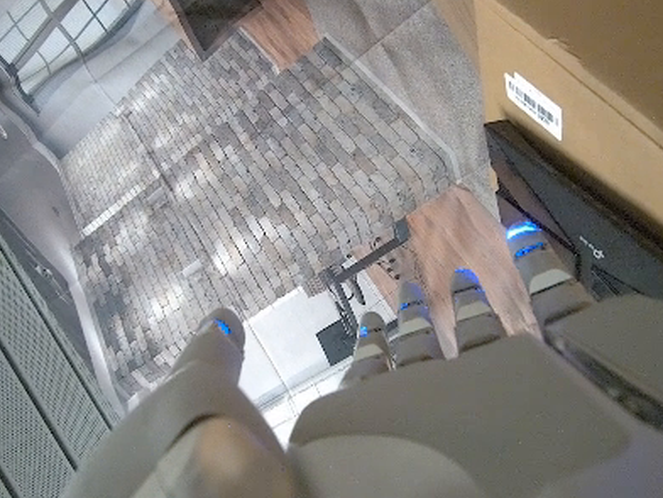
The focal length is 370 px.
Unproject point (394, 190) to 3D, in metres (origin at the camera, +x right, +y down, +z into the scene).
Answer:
(0.097, -0.083, 0.594)

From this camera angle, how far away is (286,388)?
66.0 centimetres

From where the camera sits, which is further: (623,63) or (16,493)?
(16,493)

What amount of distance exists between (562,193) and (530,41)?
9.8 centimetres

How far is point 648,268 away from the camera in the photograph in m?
0.23

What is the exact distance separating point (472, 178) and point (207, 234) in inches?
17.22

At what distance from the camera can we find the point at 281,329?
648 mm

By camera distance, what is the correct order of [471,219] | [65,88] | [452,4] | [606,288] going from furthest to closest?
[65,88], [471,219], [452,4], [606,288]

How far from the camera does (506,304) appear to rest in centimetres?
59.0

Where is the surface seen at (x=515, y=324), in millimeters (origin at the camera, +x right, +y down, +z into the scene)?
(284, 108, 592)

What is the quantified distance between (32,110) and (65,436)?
1143mm

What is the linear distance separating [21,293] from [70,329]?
3.398 feet

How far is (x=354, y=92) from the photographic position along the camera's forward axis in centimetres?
58.2

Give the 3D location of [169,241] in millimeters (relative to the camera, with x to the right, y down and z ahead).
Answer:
(-288, -12, 655)

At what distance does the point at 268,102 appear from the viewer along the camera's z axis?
60.1 cm

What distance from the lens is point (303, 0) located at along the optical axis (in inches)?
22.72

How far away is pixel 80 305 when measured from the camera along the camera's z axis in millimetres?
696

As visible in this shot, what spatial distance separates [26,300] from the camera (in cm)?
144.3

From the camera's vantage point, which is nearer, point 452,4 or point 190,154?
point 452,4

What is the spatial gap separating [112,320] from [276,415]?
35.3cm

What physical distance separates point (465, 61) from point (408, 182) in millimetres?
170

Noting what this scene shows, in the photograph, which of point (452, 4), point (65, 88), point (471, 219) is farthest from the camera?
point (65, 88)
